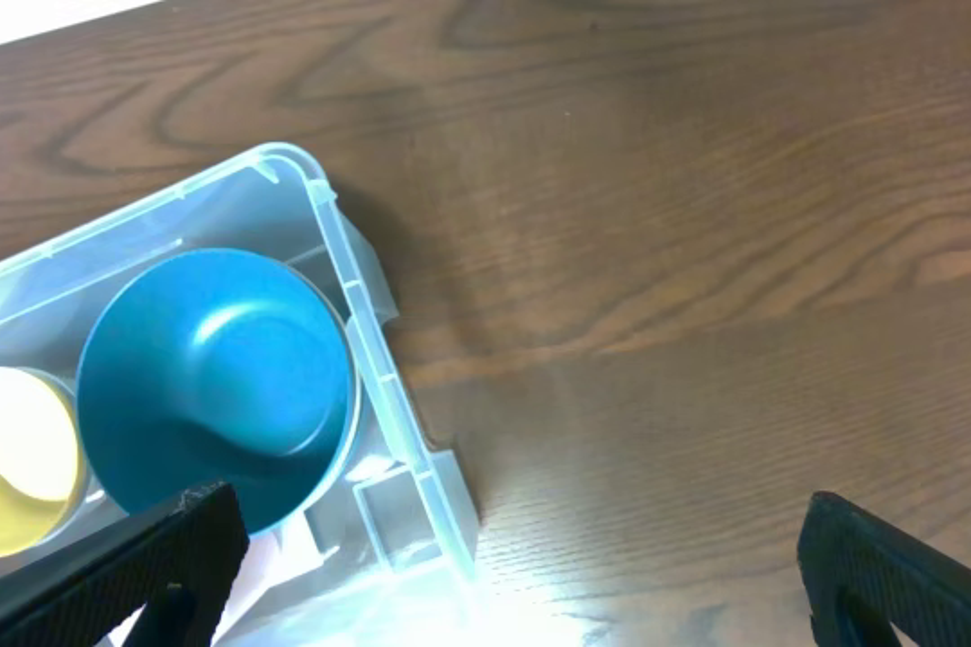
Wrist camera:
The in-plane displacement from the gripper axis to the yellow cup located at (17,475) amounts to 33.1 cm to the left and 18.1 cm down.
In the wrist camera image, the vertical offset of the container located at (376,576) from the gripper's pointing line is 26.3 cm down.
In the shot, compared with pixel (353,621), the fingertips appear higher.
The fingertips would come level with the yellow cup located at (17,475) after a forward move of 23.2 cm.
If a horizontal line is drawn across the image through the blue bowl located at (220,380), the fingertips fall below it.
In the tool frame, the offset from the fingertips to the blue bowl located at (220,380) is 20.1 cm to the left, 13.0 cm down and 27.0 cm forward.
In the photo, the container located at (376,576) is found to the left of the gripper.
